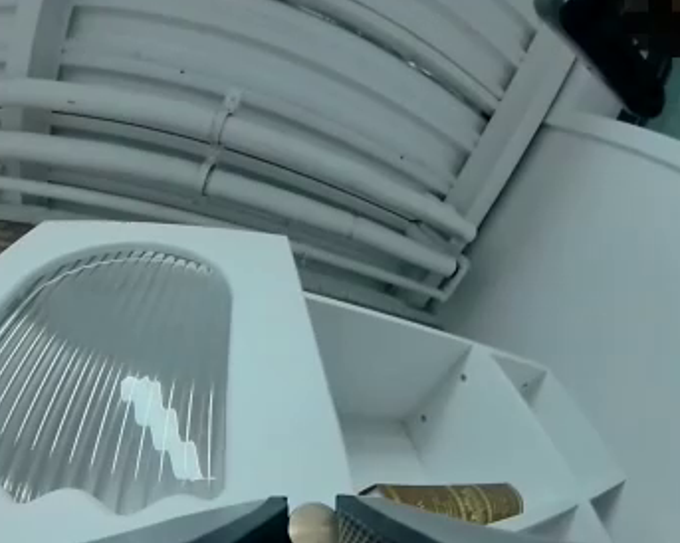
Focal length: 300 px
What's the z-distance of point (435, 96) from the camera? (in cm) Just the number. 131.1
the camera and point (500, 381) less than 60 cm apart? yes
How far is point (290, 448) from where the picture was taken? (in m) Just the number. 0.121
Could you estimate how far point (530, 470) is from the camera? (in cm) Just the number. 34.9
